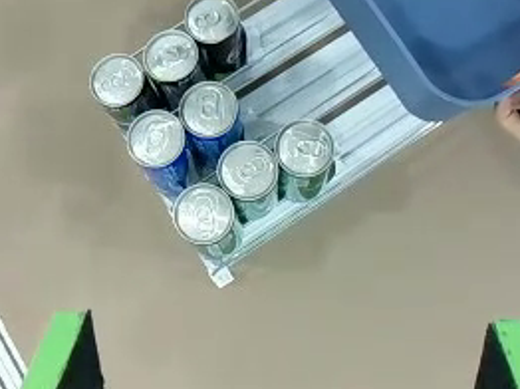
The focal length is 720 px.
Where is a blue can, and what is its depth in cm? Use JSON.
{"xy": [209, 106], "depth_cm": 62.1}
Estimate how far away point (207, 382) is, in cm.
69.4
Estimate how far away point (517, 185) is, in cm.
74.2
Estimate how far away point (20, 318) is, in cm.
71.3
